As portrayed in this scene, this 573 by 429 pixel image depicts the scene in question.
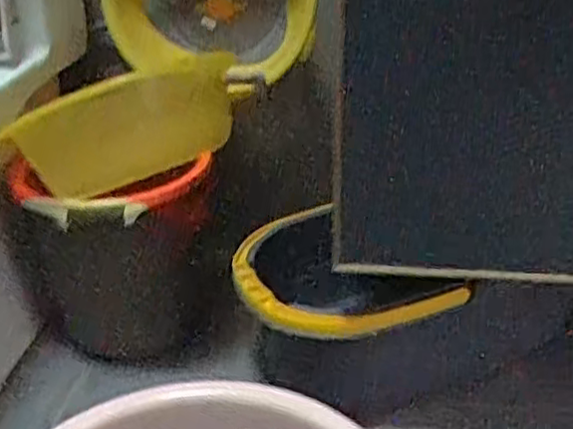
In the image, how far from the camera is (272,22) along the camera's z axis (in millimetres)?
907

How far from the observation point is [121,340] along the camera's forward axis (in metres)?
0.903

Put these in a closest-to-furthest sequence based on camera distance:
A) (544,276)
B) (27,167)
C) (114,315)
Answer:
(544,276) < (27,167) < (114,315)

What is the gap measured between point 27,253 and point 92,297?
0.311 feet

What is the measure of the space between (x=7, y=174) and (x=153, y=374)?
0.327 metres

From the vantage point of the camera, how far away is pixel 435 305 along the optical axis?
0.752 meters

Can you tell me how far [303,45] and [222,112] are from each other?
0.133 m

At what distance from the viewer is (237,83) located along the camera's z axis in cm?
92.3

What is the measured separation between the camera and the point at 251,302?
782 mm

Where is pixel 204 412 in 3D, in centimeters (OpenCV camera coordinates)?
(-7.9, 19.2, 67.1)

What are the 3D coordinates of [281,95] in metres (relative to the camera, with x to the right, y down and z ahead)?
(-0.007, -0.169, 0.980)

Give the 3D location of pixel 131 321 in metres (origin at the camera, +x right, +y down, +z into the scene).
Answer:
(-0.199, 0.138, 0.889)

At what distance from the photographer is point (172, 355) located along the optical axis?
92.2 cm

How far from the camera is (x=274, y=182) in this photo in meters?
1.040

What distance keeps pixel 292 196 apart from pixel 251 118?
6.06 inches

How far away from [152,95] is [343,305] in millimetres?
377

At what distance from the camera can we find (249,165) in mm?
1039

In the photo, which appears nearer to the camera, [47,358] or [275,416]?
[275,416]

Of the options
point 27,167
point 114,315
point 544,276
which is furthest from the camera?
point 114,315

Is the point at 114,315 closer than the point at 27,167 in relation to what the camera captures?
No

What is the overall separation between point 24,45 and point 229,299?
15.39 inches

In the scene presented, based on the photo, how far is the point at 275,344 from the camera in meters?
0.898
